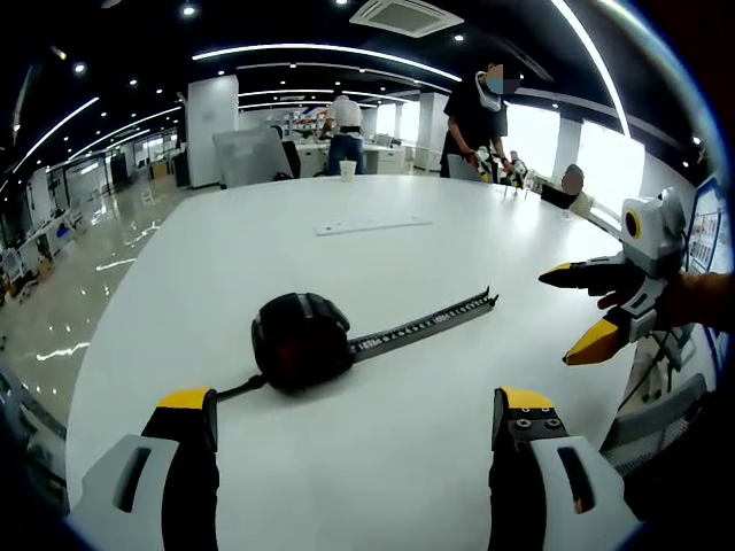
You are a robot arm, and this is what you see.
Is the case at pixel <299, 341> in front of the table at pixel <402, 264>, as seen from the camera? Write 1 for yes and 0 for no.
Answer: 1
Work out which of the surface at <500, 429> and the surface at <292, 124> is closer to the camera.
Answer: the surface at <500, 429>
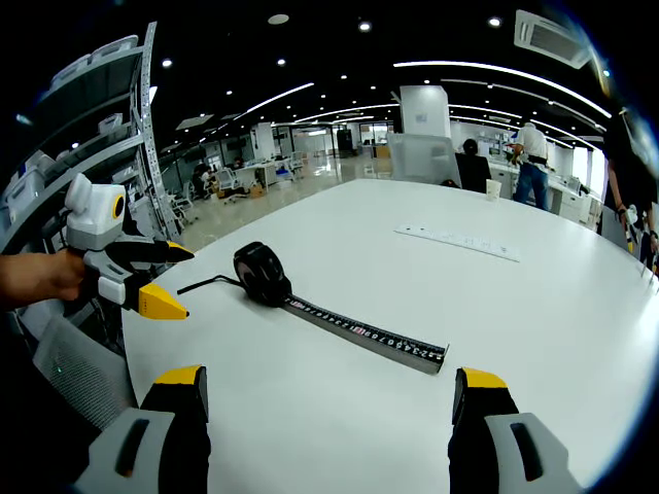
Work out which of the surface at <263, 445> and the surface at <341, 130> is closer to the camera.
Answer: the surface at <263, 445>
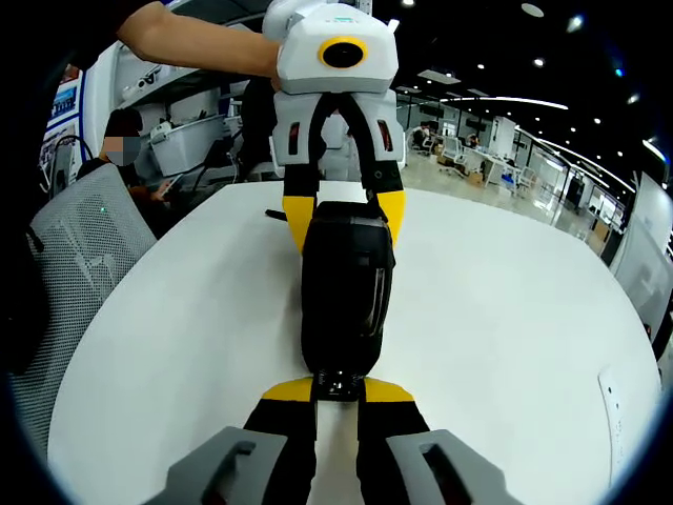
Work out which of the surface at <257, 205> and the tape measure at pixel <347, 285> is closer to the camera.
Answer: the tape measure at pixel <347, 285>
